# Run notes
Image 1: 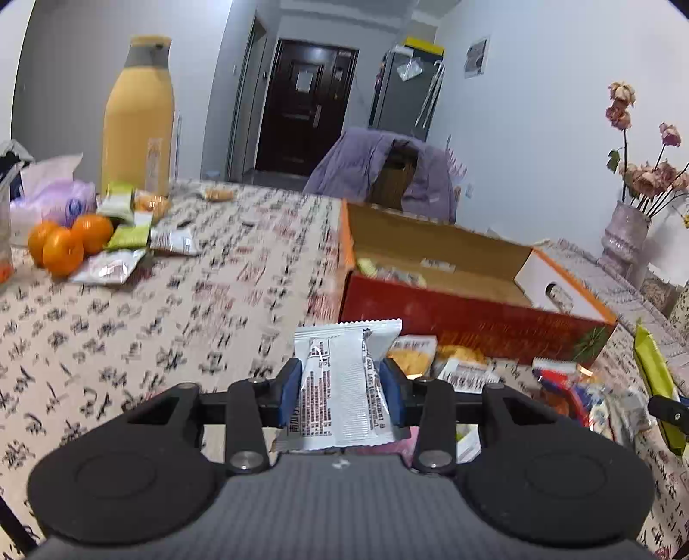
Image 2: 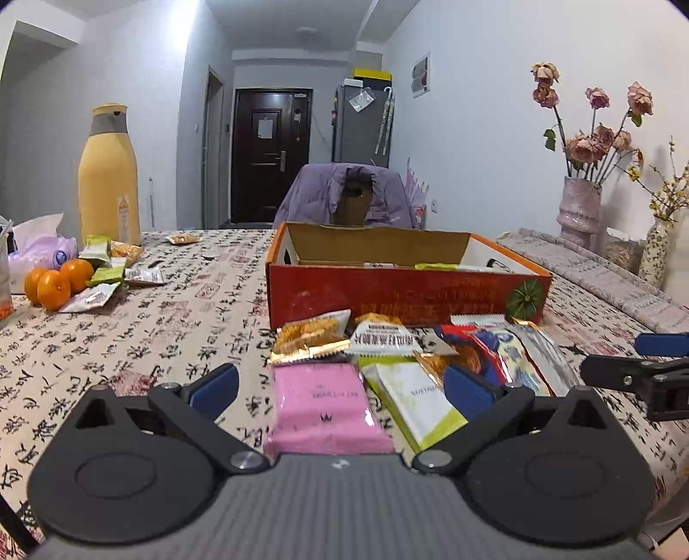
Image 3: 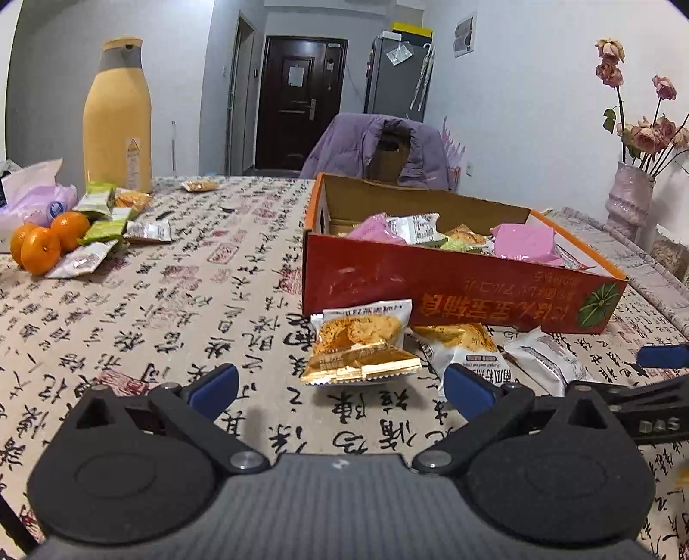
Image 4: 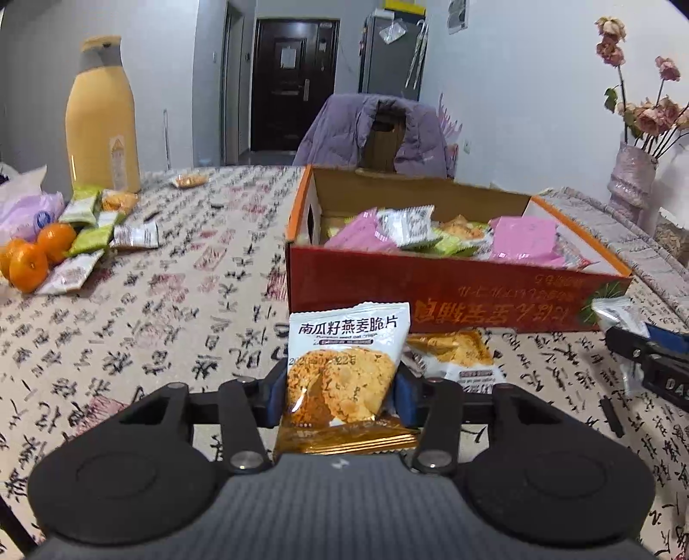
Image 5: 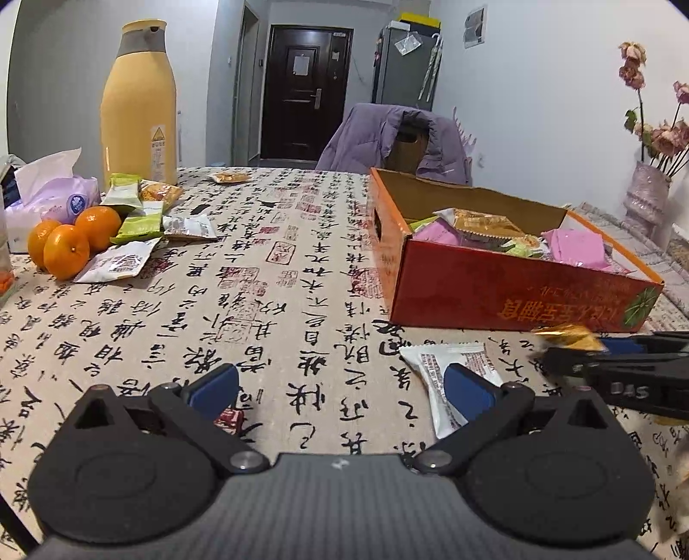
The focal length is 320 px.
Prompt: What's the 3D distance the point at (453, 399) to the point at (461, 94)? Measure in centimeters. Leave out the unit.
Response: 259.7

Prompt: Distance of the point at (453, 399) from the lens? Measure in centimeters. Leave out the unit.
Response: 12.3

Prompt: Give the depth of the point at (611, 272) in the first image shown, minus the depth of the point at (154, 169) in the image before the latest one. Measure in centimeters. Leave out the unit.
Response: -168.6

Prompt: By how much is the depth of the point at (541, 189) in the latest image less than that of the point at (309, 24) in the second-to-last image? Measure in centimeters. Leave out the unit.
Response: 213.8

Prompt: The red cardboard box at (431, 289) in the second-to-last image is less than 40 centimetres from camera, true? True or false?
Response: True.

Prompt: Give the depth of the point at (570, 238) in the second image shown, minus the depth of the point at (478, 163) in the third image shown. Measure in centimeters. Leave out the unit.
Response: -99.0

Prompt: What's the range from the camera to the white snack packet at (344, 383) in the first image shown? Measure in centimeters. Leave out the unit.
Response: 13.0

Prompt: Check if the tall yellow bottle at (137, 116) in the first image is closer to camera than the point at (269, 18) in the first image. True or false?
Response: True.

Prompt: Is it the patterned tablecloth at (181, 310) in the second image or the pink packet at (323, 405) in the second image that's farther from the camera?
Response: patterned tablecloth

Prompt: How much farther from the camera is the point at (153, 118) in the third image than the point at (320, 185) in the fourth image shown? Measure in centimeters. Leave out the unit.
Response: 173.5

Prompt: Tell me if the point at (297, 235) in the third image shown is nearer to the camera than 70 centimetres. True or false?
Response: True.

